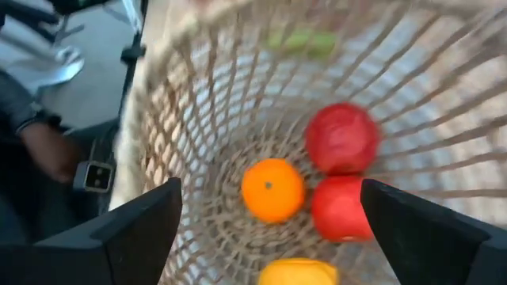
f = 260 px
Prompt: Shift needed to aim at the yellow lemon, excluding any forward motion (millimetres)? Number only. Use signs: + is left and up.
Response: (-33, -142)

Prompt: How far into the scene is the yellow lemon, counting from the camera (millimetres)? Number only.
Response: 240

